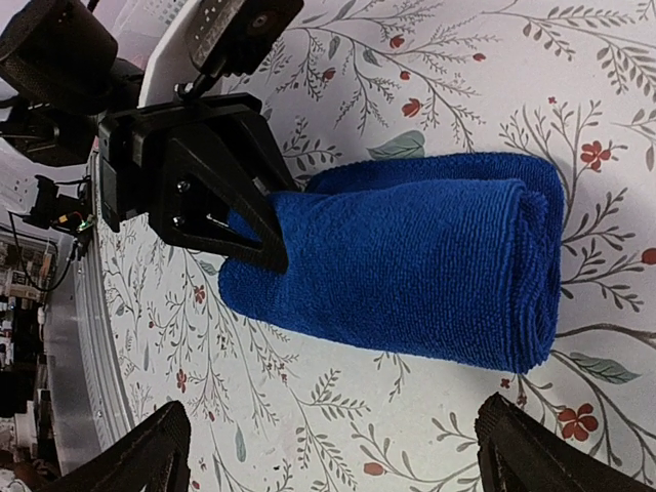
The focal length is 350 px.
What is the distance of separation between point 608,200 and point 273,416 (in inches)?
7.91

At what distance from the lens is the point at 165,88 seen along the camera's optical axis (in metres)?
0.147

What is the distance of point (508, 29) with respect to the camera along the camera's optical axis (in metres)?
0.145

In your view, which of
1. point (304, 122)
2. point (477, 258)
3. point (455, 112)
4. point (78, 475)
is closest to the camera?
point (78, 475)

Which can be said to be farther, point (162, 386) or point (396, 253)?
point (162, 386)

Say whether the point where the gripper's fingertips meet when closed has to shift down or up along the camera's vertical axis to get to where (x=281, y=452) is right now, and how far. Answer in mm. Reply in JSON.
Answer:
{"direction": "down", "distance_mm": 68}

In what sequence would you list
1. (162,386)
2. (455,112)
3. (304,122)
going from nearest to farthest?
(455,112), (304,122), (162,386)

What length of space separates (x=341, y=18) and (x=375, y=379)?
9.68 inches

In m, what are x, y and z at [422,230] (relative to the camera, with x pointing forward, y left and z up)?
(0.101, -0.028, 0.004)

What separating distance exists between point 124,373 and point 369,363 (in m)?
0.308

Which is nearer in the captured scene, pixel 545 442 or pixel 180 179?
pixel 545 442

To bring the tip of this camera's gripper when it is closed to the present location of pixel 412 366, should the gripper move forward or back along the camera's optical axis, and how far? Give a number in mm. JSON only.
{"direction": "forward", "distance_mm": 51}

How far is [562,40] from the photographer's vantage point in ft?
0.414

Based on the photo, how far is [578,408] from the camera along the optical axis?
98 millimetres

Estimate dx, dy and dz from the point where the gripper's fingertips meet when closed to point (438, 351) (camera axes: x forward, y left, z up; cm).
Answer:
(1.1, -3.3, 1.8)

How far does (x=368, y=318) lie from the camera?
0.375ft

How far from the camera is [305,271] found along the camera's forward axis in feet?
0.427

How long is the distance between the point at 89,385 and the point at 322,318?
18.59 inches

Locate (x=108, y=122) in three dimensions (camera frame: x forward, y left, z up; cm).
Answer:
(12.9, 9.9, 5.4)

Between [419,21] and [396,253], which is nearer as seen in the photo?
[396,253]

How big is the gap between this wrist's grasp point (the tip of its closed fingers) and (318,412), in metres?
0.083

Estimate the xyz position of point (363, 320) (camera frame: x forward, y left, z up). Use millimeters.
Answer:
(116, -11, -26)

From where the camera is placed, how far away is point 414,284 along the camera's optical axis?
101 mm

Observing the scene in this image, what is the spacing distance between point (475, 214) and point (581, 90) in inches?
3.87

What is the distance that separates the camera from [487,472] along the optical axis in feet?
0.271

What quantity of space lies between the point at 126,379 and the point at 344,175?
12.68 inches

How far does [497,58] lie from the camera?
0.147 m
